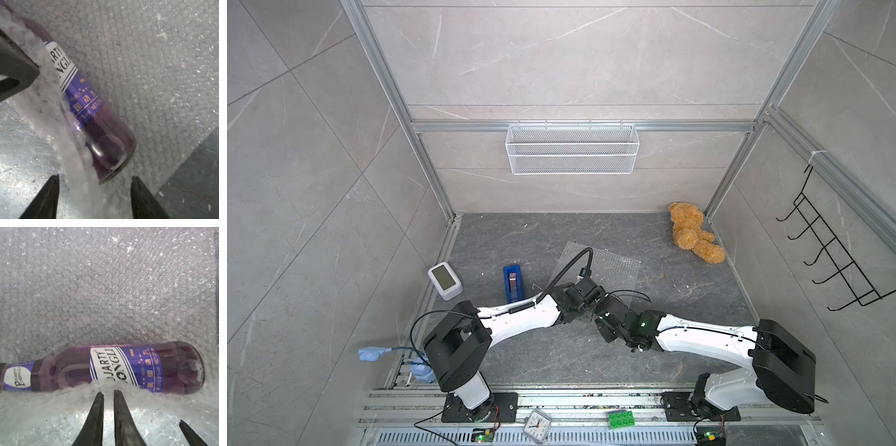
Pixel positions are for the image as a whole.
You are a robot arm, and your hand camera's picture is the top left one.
- gripper-frame in-plane gripper move to the lifted wrap located at (165, 60): right: 8.3 centimetres / up: 4.9 centimetres
- the lifted wrap located at (165, 60) along-axis offset from the gripper tips: 12.0 centimetres
